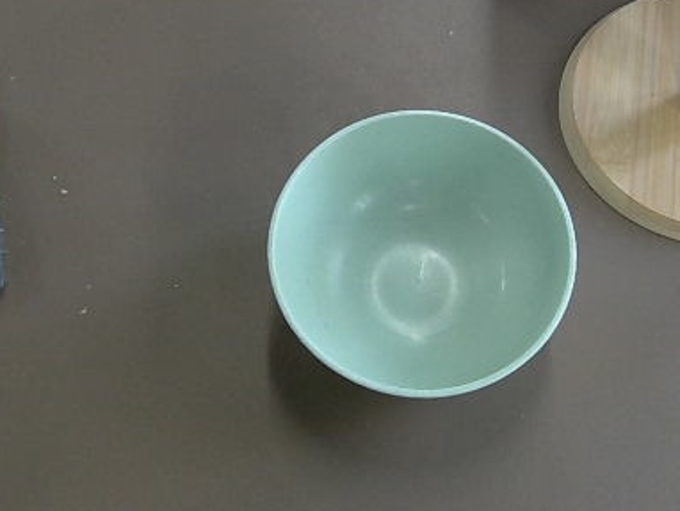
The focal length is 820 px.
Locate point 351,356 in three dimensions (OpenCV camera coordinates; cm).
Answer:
(0.5, 4.4, 36.2)

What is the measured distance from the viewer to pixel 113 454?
1.279ft

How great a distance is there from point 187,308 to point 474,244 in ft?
0.475

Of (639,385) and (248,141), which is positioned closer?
(639,385)

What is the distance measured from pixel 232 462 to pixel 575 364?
0.555 ft

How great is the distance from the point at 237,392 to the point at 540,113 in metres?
0.217

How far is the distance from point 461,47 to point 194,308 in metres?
0.206

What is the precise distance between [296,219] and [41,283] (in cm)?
14.2

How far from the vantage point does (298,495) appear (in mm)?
379

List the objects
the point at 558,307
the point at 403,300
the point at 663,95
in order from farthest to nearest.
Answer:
the point at 663,95
the point at 403,300
the point at 558,307

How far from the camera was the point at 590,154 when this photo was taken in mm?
419

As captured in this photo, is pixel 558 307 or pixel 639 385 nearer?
pixel 558 307

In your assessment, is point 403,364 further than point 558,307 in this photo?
Yes

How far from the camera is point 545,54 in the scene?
454 mm

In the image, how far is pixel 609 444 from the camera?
0.379 meters

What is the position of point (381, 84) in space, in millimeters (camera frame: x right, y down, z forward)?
(23, -94, 452)

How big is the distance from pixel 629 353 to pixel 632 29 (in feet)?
0.593

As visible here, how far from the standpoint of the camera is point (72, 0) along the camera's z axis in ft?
1.579

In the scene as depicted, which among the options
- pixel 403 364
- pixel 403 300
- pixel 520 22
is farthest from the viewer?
pixel 520 22

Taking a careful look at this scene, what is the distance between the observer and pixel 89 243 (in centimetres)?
42.8

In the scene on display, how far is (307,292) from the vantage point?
371mm

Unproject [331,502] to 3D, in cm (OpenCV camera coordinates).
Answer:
(-0.4, 11.3, 37.7)

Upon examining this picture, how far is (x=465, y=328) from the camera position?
385mm
